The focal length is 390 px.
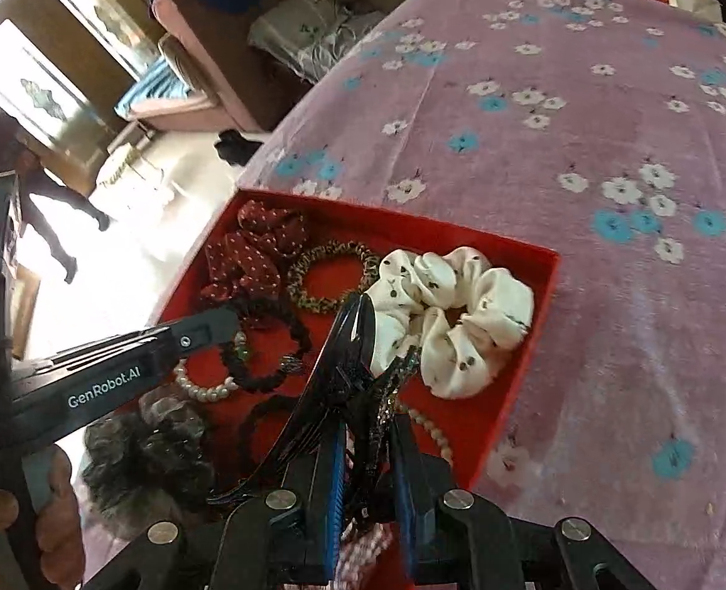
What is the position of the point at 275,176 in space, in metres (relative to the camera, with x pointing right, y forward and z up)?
(-0.076, 0.321, 0.104)

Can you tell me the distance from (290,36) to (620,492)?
1.641 meters

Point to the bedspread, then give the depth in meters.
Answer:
(650,266), 0.181 meters

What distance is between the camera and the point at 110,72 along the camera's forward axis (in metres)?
2.368

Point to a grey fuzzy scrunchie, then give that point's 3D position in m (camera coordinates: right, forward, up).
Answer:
(149, 455), at (-0.124, 0.184, -0.090)

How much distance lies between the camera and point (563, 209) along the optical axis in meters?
0.218

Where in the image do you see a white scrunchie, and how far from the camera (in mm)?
(456,311), 192 mm

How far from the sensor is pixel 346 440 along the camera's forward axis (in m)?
0.105

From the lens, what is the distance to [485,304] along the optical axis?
0.563 feet

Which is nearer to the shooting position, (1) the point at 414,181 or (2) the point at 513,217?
(2) the point at 513,217

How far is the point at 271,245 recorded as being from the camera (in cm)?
25.0

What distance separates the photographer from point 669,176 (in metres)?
0.198

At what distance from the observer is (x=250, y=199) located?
0.917 ft

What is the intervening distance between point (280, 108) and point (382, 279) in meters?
1.838

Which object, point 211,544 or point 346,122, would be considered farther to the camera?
point 346,122

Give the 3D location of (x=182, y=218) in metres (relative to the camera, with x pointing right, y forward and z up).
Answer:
(-0.917, 1.796, 0.400)

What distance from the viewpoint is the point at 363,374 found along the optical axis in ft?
0.384

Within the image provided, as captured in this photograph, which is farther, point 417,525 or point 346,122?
point 346,122

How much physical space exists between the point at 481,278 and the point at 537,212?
83 millimetres

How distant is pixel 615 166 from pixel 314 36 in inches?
56.03

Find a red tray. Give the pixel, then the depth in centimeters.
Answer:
(542, 276), 17.8 centimeters
